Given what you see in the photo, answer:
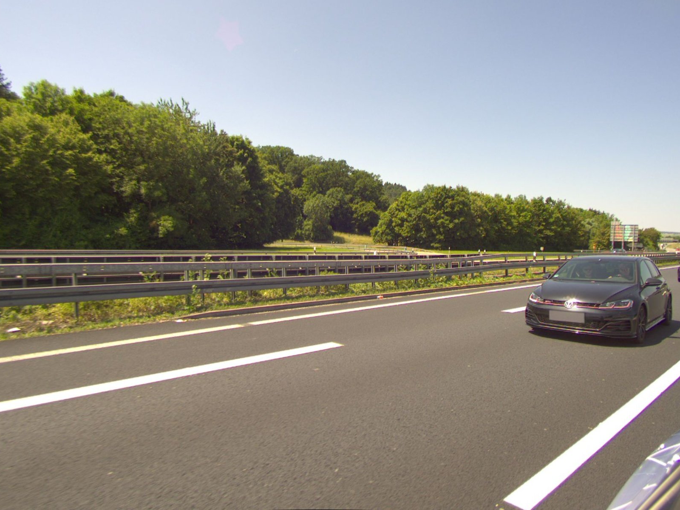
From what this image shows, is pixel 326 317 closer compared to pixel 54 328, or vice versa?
pixel 54 328

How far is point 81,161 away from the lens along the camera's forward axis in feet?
113

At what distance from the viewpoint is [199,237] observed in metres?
44.5

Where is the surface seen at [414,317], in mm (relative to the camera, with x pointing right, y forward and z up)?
(1652, 9523, -1342)

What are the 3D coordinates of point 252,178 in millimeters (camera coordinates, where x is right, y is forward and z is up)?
(-11118, 53118, 9368)

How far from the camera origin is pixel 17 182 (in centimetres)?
2985

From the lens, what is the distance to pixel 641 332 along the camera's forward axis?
277 inches

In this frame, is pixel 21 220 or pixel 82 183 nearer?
pixel 21 220

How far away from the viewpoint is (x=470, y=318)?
30.9 feet

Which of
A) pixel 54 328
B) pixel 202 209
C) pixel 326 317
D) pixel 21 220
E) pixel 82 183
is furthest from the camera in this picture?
pixel 202 209

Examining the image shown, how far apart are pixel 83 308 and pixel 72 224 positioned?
91.4ft

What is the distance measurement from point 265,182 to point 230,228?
732cm

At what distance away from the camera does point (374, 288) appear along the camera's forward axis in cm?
1488

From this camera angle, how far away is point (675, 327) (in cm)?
876

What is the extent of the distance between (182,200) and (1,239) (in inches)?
823

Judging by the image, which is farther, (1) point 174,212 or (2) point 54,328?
(1) point 174,212

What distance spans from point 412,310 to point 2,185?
31.8m

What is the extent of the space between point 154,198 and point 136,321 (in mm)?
31332

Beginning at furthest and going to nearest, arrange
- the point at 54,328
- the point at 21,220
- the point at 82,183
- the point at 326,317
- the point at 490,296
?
the point at 82,183
the point at 21,220
the point at 490,296
the point at 326,317
the point at 54,328

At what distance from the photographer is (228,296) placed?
11267 millimetres

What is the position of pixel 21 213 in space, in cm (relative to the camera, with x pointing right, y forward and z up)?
(-2346, 3004, 291)

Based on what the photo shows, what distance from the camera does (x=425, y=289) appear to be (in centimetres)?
1578

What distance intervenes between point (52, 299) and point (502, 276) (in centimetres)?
2029
